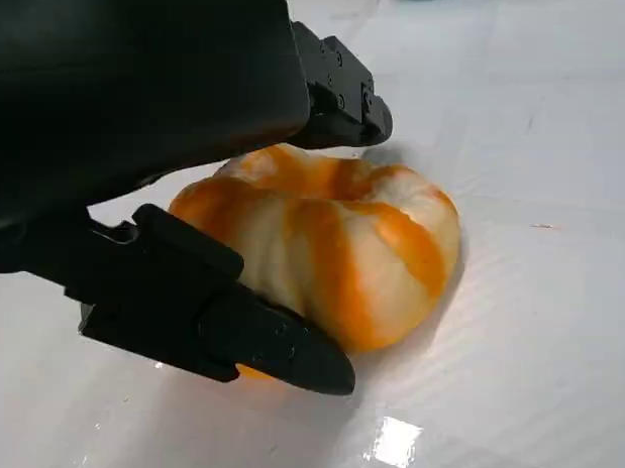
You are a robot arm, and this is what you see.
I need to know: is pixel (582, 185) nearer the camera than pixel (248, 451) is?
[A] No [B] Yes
A
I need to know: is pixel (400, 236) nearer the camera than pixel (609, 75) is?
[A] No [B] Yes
B
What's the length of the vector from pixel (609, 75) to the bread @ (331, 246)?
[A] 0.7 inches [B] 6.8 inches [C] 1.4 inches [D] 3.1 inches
B
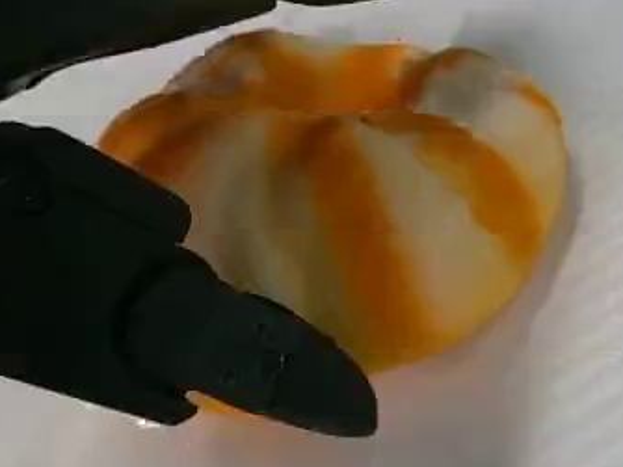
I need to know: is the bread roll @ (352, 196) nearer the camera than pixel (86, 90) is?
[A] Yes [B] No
A
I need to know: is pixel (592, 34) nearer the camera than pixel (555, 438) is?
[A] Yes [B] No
B
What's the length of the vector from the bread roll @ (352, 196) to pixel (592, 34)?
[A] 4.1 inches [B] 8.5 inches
A
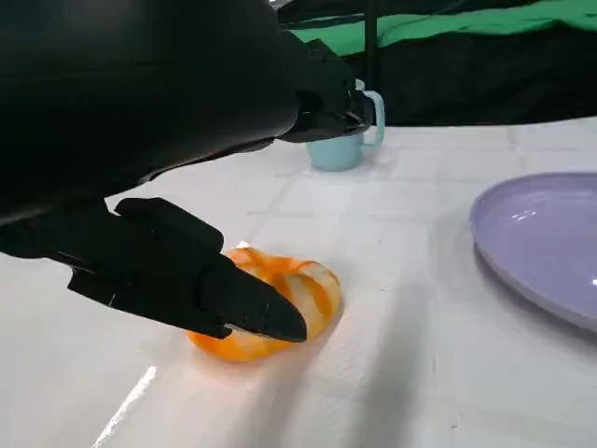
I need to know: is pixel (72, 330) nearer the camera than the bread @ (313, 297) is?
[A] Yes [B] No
B
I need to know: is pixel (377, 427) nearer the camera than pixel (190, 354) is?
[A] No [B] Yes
B
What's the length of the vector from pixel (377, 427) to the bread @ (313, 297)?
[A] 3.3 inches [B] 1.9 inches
A
